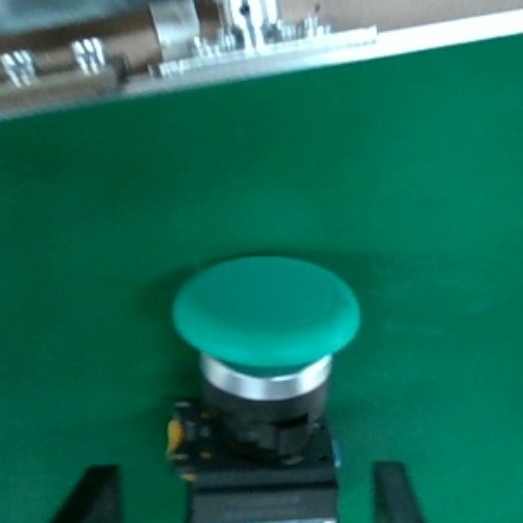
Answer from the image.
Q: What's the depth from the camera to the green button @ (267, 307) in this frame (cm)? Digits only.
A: 14.7
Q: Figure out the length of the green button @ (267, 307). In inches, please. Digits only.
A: 1.6
